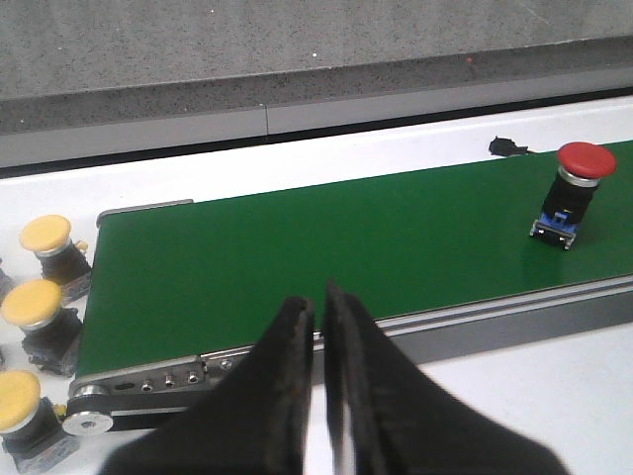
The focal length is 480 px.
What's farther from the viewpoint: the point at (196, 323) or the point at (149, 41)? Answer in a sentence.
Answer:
Between the point at (149, 41) and the point at (196, 323), the one that lies farther from the camera is the point at (149, 41).
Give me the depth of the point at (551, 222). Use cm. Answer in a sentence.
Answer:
Relative to the camera, the point at (551, 222) sits at a depth of 36.6 centimetres.
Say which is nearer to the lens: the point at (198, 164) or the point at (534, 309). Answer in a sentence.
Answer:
When the point at (198, 164) and the point at (534, 309) are compared by distance to the camera, the closer is the point at (534, 309).
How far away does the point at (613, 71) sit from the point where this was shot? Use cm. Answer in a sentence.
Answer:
The point at (613, 71) appears at a camera distance of 64.4 centimetres.
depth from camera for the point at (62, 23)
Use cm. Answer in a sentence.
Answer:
In camera coordinates, the point at (62, 23) has a depth of 62.0 centimetres.
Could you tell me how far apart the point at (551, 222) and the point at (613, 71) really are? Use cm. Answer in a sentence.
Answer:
The 3D distance between the point at (551, 222) and the point at (613, 71) comes to 40.1 centimetres.
